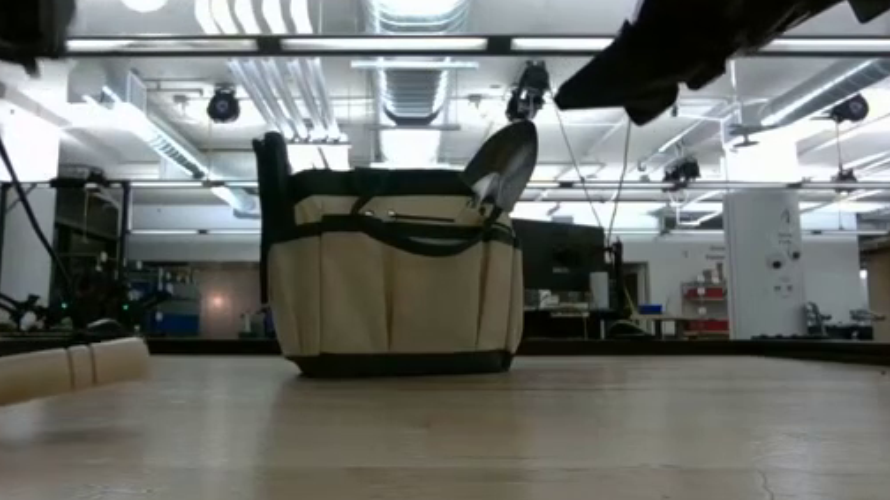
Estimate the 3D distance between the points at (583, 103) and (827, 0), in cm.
15.4
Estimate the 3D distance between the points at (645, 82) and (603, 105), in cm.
3.6
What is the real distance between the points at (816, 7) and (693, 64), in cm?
9.8
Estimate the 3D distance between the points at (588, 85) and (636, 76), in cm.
2.7
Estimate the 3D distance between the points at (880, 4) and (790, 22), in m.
0.069
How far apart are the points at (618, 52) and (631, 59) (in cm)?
0.8
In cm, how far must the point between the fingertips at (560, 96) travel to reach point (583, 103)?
1.7
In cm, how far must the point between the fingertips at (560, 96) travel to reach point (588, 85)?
1.9
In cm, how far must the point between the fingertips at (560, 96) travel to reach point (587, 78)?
1.9
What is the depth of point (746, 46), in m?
0.353
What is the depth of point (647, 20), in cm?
33.9
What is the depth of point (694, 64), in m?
0.329
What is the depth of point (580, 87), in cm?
35.3
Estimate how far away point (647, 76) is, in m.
0.340
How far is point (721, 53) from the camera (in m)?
0.351
